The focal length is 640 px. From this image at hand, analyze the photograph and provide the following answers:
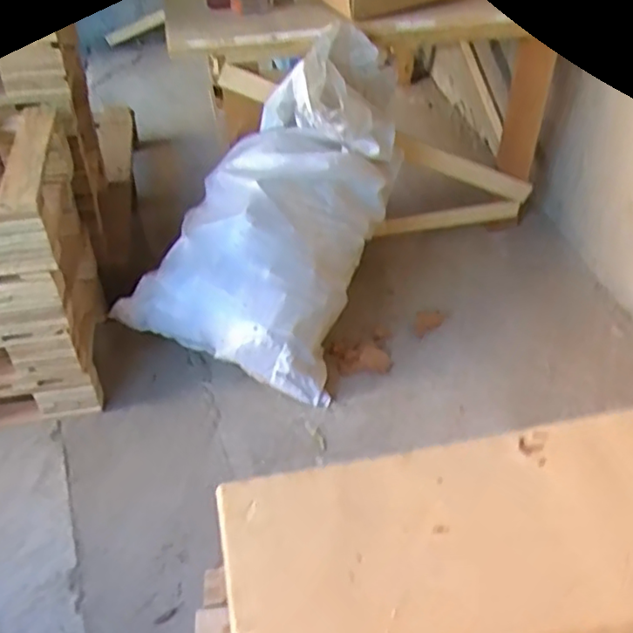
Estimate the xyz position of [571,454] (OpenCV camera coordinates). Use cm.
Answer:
(22.1, 12.0, 55.2)

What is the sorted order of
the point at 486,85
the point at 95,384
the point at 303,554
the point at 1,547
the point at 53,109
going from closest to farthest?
the point at 303,554
the point at 1,547
the point at 95,384
the point at 53,109
the point at 486,85

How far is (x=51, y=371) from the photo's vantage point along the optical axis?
133.3 cm

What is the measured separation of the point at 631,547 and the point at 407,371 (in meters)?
1.017

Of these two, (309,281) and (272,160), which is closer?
(309,281)

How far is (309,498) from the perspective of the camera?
52.0cm

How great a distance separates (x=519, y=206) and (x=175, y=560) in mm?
1353

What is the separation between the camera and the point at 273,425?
139.3cm

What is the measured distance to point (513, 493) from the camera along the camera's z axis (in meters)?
0.527

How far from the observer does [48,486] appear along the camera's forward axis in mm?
1234

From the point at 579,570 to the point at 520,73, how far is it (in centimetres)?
151.5

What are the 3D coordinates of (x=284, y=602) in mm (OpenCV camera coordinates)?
(-23, 207, 462)

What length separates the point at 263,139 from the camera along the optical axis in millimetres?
1539

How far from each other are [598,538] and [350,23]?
1195mm

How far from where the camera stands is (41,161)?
141.2 centimetres

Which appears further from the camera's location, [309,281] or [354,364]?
[354,364]

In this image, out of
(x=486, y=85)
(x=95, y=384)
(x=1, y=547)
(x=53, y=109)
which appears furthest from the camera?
(x=486, y=85)

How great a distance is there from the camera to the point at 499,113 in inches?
83.94

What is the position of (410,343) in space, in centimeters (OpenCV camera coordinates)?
(23.1, 6.5, 157.1)

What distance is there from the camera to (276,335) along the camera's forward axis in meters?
1.332

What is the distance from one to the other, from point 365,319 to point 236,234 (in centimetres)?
40.3

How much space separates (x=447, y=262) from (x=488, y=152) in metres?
0.715

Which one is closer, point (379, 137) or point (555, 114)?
point (379, 137)
